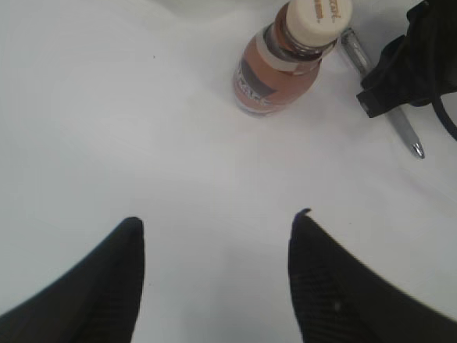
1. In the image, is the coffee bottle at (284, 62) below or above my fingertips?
above
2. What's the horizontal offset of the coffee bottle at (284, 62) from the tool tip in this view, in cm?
4.3 cm right
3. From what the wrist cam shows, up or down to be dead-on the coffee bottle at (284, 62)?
up
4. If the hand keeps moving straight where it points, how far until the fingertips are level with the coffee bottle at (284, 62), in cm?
approximately 14.1 cm
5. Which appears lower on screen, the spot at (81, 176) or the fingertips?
the fingertips
